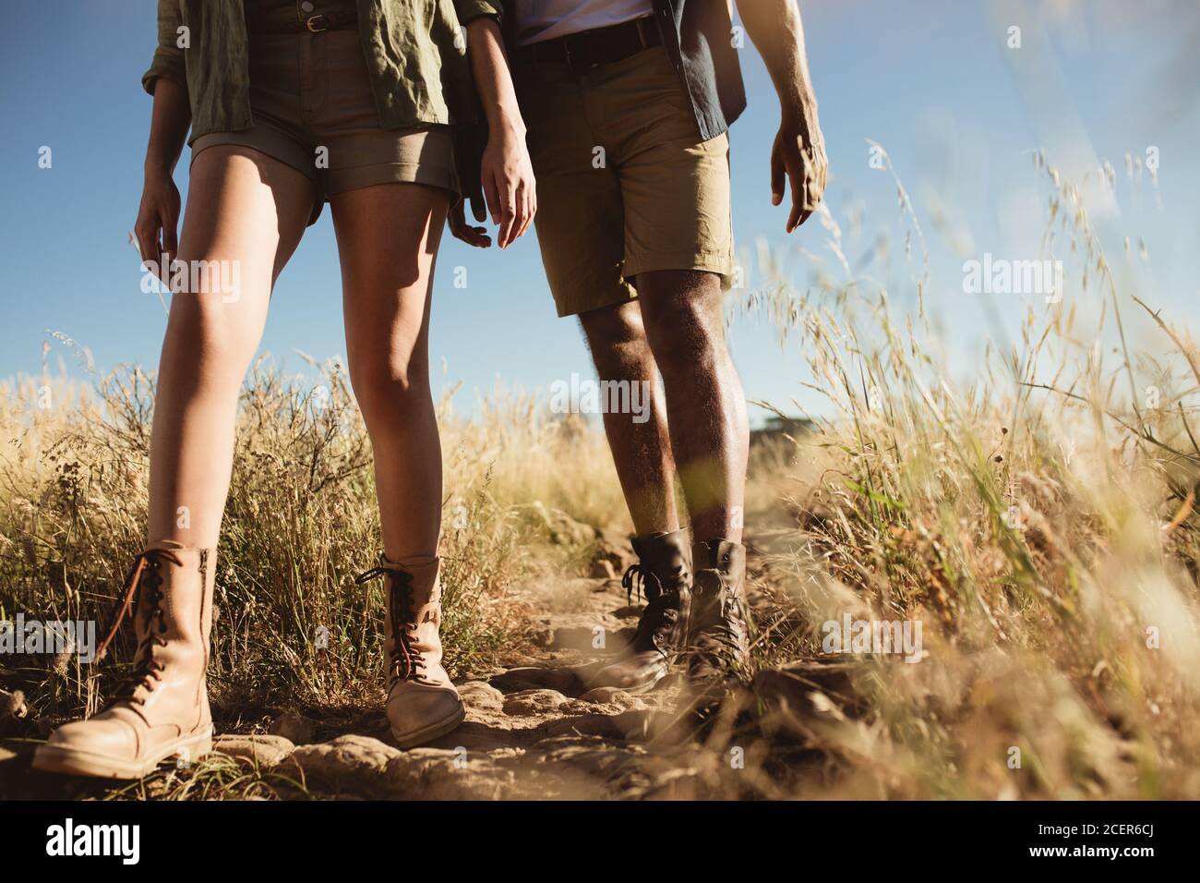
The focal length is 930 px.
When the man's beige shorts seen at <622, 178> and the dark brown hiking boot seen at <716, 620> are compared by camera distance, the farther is the man's beige shorts.
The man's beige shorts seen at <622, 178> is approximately 1.2 feet in width.
